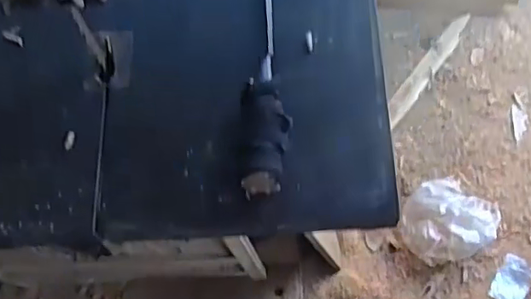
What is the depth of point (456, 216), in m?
1.35
